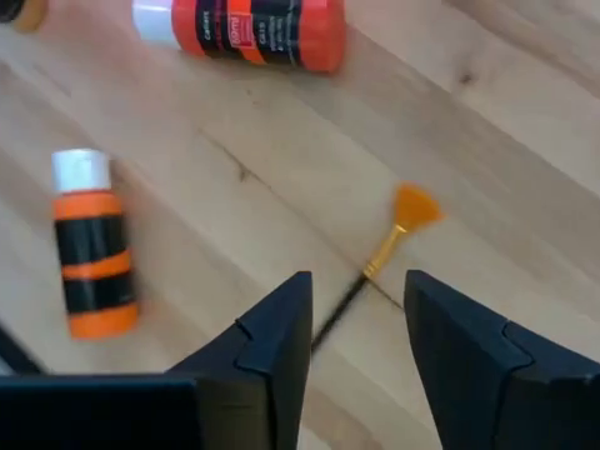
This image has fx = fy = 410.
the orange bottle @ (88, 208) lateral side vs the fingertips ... Left.
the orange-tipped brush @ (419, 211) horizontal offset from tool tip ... Right 3.2 cm.
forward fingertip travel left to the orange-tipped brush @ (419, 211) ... 8.6 cm.
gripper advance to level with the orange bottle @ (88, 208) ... 10.1 cm.
